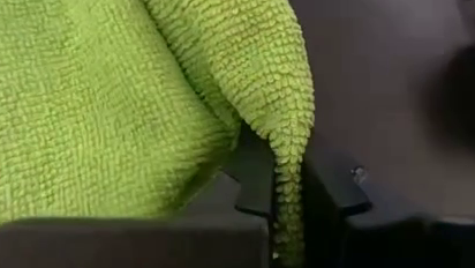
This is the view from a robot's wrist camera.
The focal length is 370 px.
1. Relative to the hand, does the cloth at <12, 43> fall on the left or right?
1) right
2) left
2) left
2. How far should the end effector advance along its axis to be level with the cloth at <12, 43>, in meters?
0.007m
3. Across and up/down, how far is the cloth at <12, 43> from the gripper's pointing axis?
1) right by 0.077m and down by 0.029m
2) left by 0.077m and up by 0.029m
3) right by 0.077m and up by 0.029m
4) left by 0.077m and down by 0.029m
2) left by 0.077m and up by 0.029m
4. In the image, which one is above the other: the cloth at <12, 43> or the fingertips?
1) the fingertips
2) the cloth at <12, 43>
2) the cloth at <12, 43>
